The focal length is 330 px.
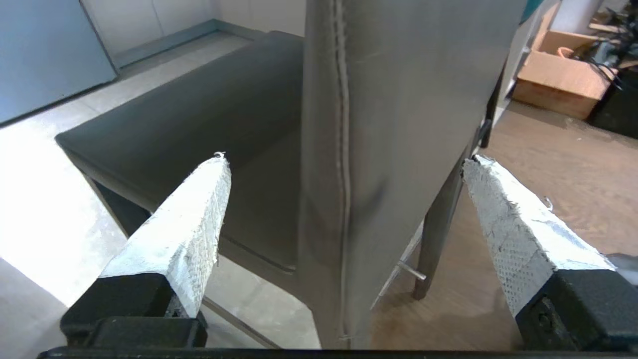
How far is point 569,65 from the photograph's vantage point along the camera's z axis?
131.7 cm

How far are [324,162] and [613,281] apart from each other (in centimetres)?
9.3

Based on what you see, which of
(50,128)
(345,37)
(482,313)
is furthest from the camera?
(50,128)

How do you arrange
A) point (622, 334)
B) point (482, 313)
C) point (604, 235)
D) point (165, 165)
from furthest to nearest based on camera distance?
point (604, 235) > point (482, 313) > point (165, 165) > point (622, 334)

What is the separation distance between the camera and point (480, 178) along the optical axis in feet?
0.40

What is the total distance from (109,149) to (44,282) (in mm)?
779

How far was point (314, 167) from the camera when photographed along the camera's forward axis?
14.0 cm

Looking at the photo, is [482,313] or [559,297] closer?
[559,297]

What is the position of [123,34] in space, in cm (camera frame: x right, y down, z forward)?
(-110.0, -82.5, 182.1)

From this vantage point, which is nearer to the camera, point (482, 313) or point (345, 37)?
point (345, 37)

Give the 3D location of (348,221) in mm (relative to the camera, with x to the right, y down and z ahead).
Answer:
(13, 18, 147)

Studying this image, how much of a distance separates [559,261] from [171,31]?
2388 mm

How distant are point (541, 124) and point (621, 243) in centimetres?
61.0

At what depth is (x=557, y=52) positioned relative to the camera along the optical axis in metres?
1.42

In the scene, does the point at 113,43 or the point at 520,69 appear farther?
the point at 113,43

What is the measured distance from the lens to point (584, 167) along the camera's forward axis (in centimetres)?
119.1

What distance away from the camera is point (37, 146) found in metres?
1.28

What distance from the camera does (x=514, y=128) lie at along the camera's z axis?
1365mm

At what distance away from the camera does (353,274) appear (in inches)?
7.10

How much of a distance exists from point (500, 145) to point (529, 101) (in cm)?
28.5

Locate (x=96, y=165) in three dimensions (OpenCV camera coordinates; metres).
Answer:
(-0.242, -0.017, 0.351)

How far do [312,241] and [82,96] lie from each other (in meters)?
1.84

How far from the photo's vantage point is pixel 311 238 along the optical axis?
0.18m
